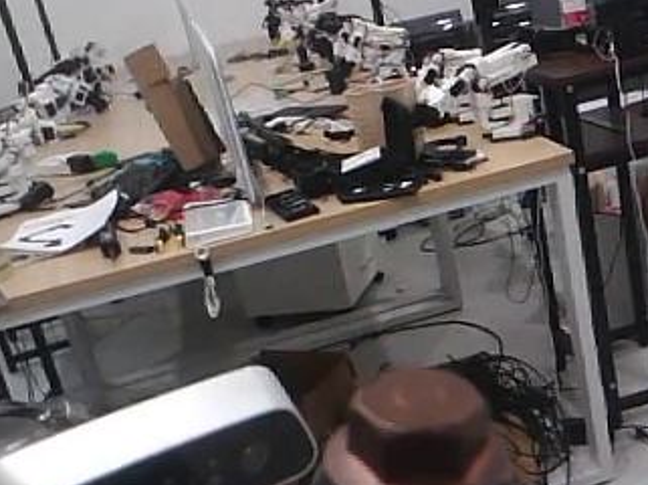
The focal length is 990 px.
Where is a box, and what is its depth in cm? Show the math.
Position in the image: (172, 102)
Endpoints: (141, 50), (209, 165)
Apparent size = sqrt((209 - 141)^2 + (165 - 50)^2) = 134 px
Physical size: about 28.1 cm
Distance from the camera = focal length * physical size / apparent size = 990 * 28.1 / 134 = 207.6 cm
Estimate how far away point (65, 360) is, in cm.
317.8
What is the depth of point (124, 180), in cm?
218.1
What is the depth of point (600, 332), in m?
2.250
